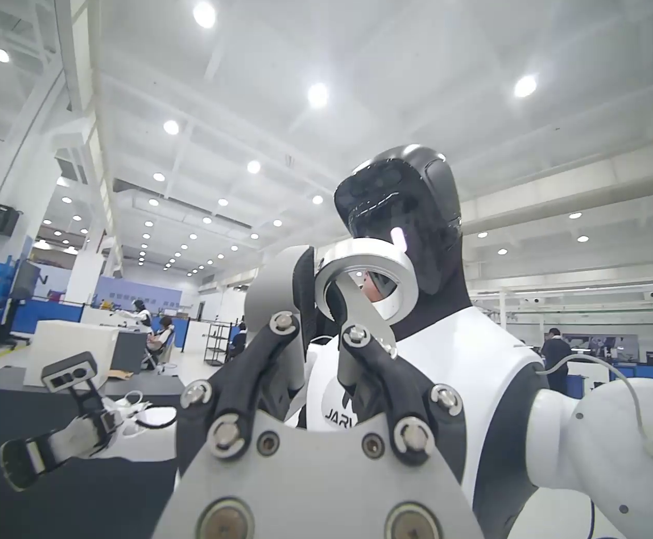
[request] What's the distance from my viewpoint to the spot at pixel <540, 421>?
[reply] The spot at pixel <540, 421> sits about 22.5 centimetres away.
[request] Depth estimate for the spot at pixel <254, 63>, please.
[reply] The spot at pixel <254, 63> sits about 462.3 centimetres away.
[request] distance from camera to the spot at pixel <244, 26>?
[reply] Depth: 410.0 centimetres.
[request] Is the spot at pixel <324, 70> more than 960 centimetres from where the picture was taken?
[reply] no
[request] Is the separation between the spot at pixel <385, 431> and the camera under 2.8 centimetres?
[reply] no
